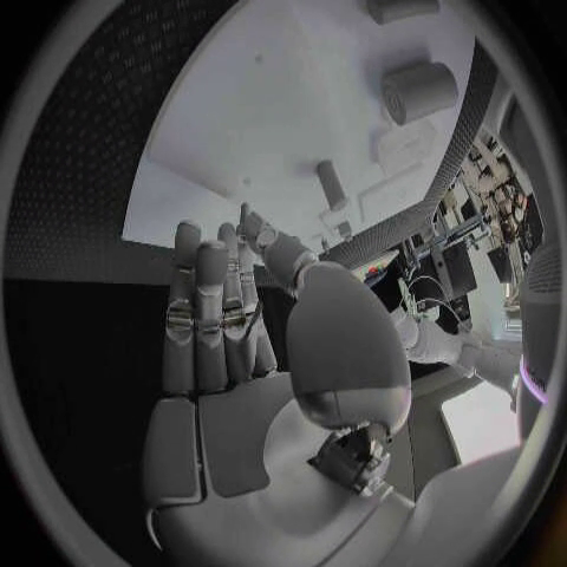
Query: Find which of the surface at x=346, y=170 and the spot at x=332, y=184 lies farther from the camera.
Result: surface at x=346, y=170
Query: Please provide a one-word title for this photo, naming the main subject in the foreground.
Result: Hand
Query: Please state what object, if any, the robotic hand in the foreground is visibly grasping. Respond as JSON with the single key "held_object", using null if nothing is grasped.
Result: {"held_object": null}
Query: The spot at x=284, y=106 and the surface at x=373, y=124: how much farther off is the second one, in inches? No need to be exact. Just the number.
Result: 1
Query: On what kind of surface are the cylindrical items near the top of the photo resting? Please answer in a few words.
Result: A pale, flat tabletop
